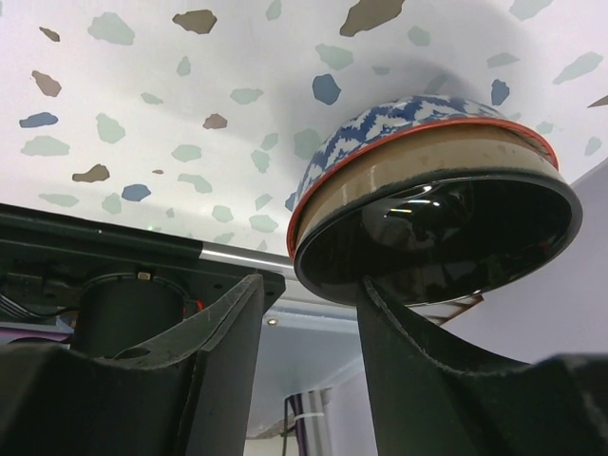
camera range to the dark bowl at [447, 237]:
0.19 m.
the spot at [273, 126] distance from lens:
0.18 m.
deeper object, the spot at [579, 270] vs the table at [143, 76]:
The spot at [579, 270].
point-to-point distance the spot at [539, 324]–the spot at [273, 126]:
0.27 m.
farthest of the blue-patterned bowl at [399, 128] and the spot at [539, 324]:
The spot at [539, 324].
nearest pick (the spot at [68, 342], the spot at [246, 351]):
The spot at [246, 351].
